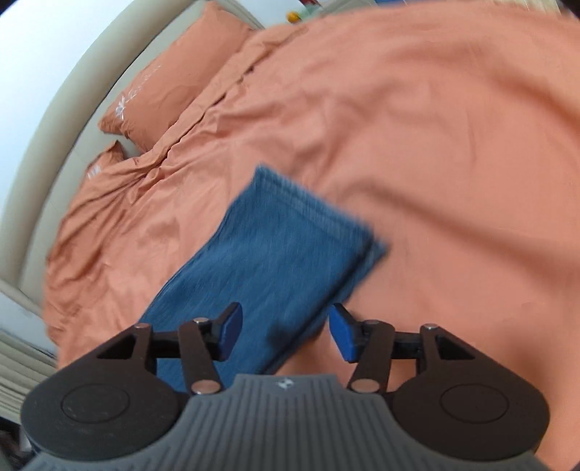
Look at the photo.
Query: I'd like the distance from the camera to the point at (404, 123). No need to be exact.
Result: approx. 19 centimeters
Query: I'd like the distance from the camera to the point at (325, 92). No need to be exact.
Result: approx. 25 centimeters
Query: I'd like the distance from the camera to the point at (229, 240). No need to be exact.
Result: approx. 28 centimeters
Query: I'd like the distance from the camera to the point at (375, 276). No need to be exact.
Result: approx. 17 centimeters
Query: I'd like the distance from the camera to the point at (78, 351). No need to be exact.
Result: approx. 56 centimeters
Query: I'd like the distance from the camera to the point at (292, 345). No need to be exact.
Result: approx. 18 centimeters
